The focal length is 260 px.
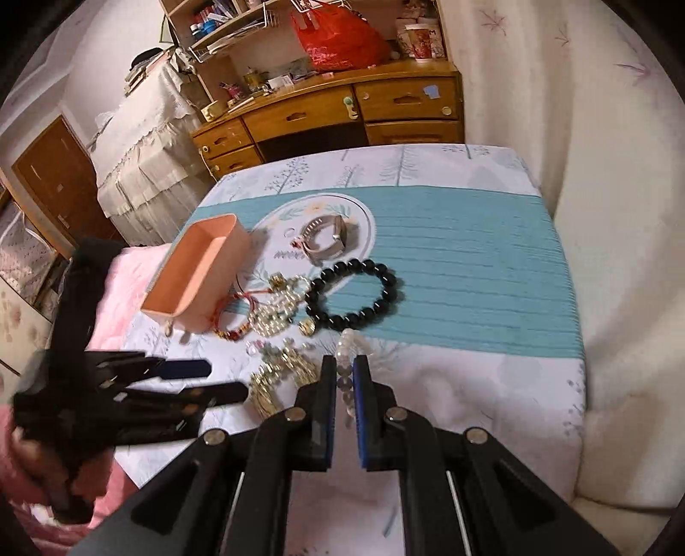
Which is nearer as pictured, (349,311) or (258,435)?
(258,435)

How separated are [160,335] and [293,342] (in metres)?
0.24

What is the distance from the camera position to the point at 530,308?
0.672ft

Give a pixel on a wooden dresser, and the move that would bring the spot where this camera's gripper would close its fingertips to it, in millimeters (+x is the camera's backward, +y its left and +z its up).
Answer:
[343, 116], offset (-647, 3, 673)

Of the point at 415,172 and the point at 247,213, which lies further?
the point at 247,213

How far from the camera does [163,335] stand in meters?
0.33

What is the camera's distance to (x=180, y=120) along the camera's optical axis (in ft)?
3.14

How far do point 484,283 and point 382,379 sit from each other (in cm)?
13.8

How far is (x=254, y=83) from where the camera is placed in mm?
1043

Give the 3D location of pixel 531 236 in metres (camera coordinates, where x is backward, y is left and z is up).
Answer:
(-0.245, -0.221, 0.069)

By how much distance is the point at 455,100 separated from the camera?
604 mm

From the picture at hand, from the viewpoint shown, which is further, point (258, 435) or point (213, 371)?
point (213, 371)

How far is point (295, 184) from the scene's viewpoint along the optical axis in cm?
43.0

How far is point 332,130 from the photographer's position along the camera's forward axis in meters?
0.84

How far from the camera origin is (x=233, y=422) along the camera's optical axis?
227 mm

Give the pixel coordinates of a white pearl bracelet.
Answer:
[347,368]

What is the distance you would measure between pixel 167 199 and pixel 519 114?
1.69m

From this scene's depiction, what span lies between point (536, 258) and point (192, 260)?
49.2 cm

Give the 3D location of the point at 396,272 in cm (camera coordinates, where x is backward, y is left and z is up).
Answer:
(-27.1, -5.5, 2.3)
